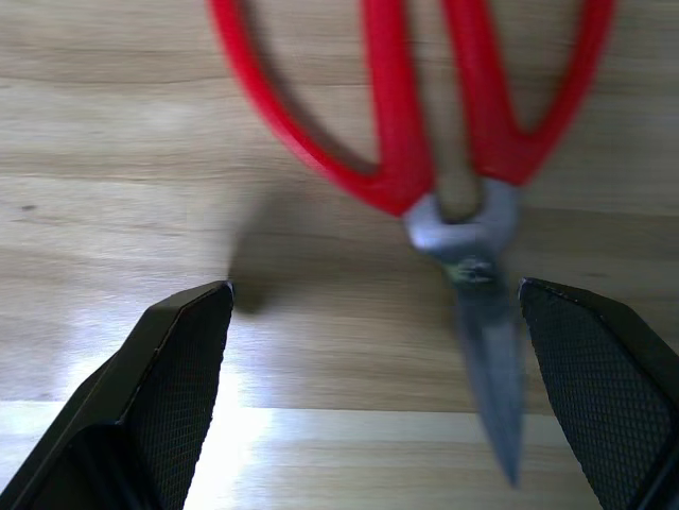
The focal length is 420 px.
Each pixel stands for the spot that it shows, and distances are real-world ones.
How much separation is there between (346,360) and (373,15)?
0.08m

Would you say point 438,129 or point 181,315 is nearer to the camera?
point 181,315

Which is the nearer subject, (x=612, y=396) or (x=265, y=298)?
(x=612, y=396)

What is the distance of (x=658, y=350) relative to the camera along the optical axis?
0.07m

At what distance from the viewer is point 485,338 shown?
103mm

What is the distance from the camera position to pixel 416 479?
0.388 feet

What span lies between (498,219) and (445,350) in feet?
0.12

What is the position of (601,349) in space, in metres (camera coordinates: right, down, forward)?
(0.045, 0.016, 0.071)

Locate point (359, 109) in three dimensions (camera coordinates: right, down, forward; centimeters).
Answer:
(0.5, -3.4, 9.7)

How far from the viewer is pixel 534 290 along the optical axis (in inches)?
3.73

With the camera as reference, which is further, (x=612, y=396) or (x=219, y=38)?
(x=219, y=38)

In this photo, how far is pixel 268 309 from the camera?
0.351ft

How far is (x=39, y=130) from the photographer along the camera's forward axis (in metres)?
0.10

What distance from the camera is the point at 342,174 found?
0.316 ft

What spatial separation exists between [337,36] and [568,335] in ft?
0.26

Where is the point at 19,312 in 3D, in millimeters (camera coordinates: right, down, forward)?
(-80, 14, 103)

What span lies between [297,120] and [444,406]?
0.08 metres

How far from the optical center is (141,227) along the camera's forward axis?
3.98 inches

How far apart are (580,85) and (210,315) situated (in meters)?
0.10

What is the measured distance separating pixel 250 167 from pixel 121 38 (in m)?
0.04

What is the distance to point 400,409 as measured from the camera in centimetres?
11.5
